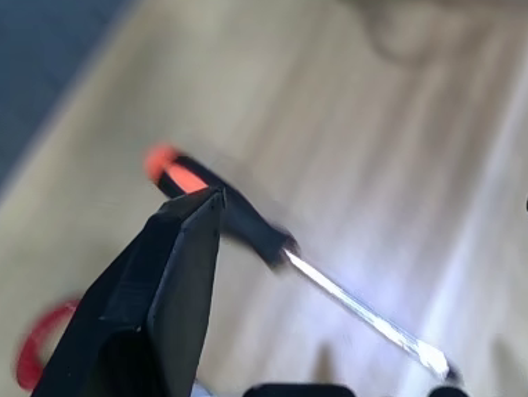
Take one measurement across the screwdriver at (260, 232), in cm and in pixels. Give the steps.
Actual size ≈ 17.7 cm
Edge pixels: (148, 156), (454, 365)
Apparent size = √((454 - 148)² + (365 - 156)²) = 371 px
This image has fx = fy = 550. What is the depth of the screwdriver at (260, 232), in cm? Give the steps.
Distance = focal length × actual size / apparent size = 550 × 17.7 / 371 = 26.2 cm
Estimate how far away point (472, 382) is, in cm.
23.5
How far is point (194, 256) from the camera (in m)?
0.10
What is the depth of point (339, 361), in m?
0.25
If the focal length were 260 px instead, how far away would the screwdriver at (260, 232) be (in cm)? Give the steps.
Distance = focal length × actual size / apparent size = 260 × 17.7 / 371 = 12.4 cm
